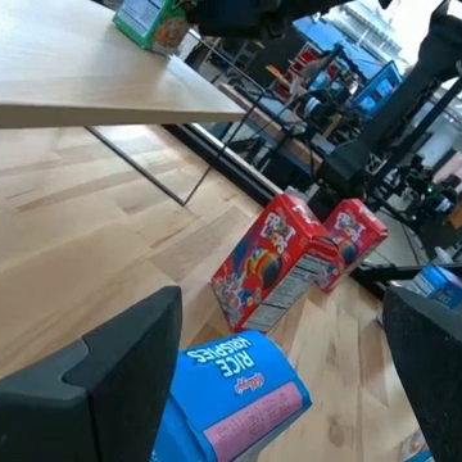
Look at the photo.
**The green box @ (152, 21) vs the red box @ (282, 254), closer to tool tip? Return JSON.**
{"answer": "red box"}

